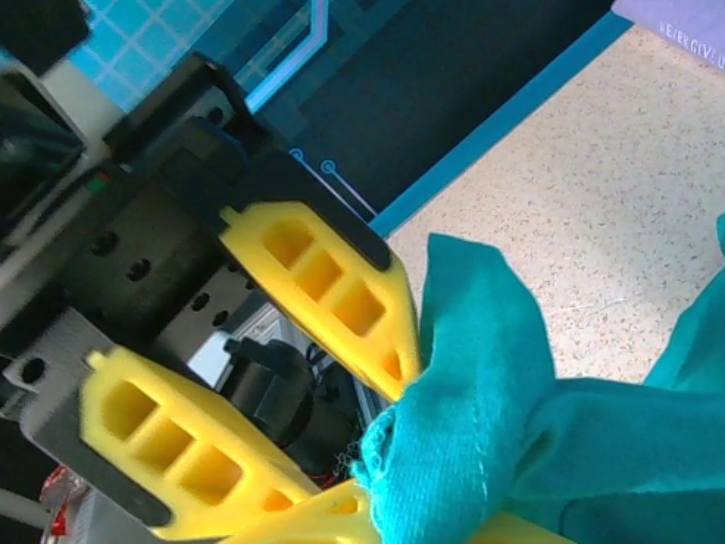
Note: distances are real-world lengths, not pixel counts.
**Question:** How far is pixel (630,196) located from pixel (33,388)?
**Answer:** about 0.475 meters

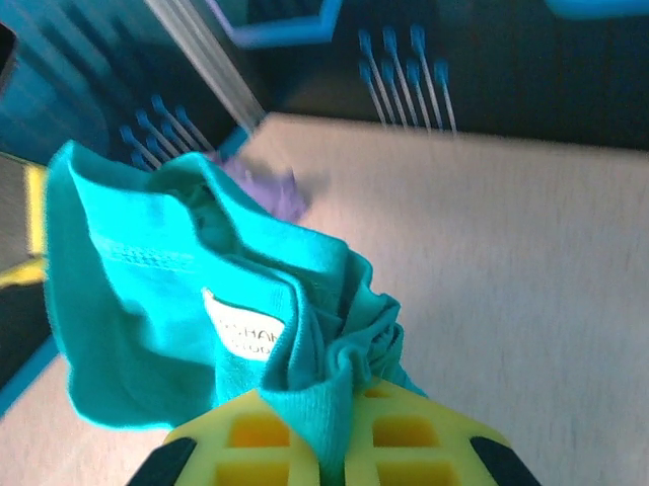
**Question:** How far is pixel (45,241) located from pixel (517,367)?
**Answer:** about 0.313 meters

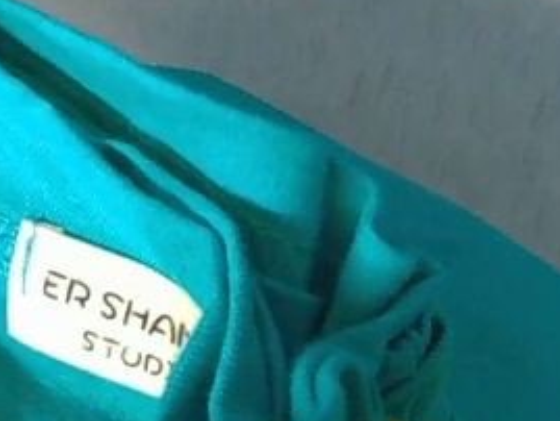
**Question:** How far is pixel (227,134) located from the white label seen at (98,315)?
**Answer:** about 0.029 meters

